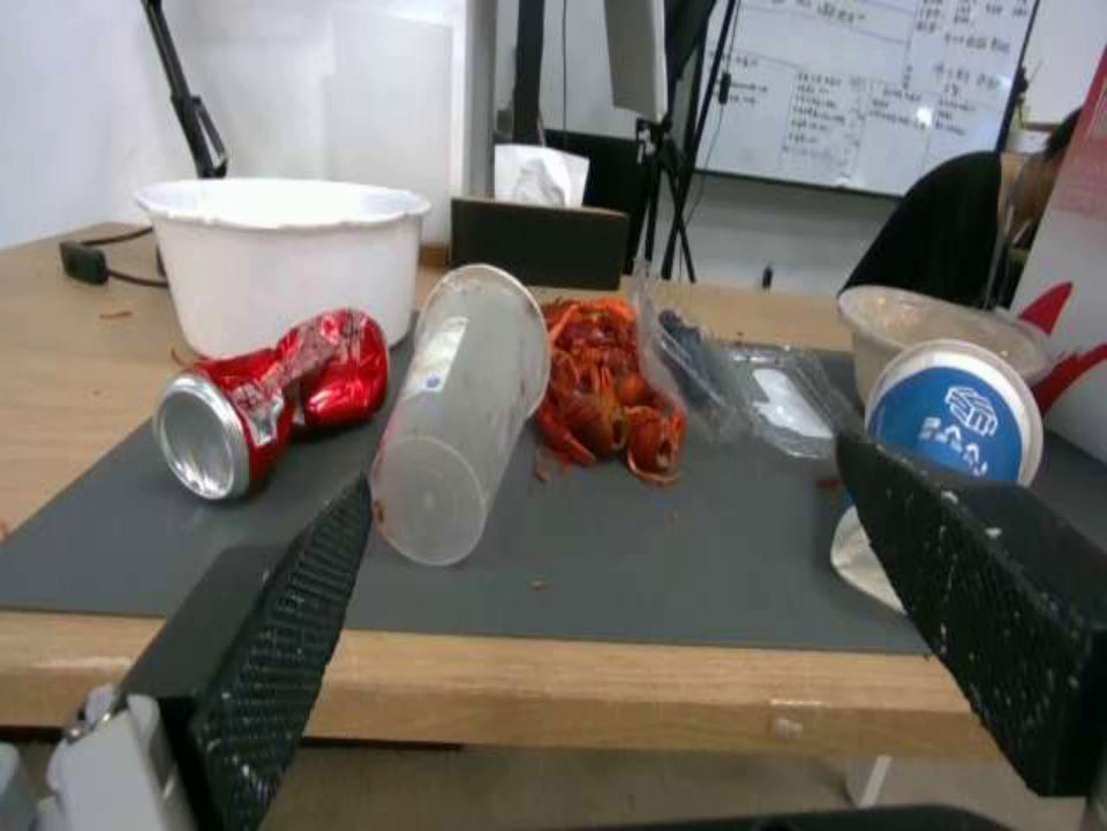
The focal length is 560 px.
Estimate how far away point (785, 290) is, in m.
2.857
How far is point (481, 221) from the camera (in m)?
0.706
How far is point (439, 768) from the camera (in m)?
1.104
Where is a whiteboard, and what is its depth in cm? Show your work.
Pixel: (853, 88)
Edge pixels: (727, 98), (1008, 98)
Apparent size = 1008 - 727 = 281 px
Real size ≈ 127.5 cm
Distance = focal length × real size / apparent size = 560 × 127.5 / 281 = 254.1 cm
